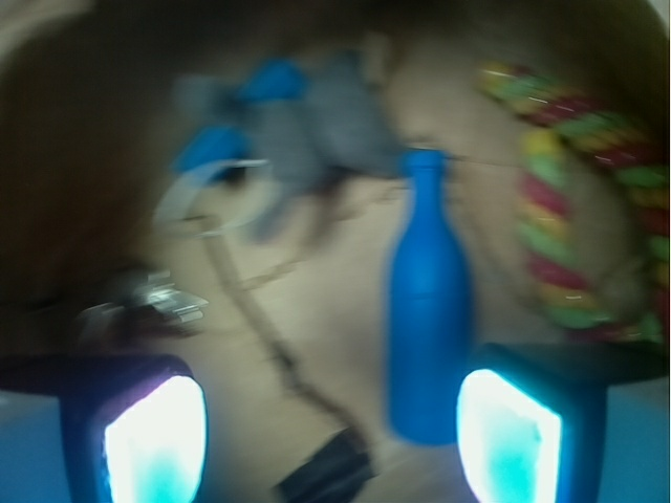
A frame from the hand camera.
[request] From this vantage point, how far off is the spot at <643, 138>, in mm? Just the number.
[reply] 107
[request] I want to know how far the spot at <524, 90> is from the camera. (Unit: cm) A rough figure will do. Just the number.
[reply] 13
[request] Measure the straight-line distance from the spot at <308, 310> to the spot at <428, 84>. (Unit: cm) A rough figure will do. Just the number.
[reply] 12
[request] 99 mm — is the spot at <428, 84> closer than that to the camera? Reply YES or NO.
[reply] NO
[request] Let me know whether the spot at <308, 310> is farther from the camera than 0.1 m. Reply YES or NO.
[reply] YES
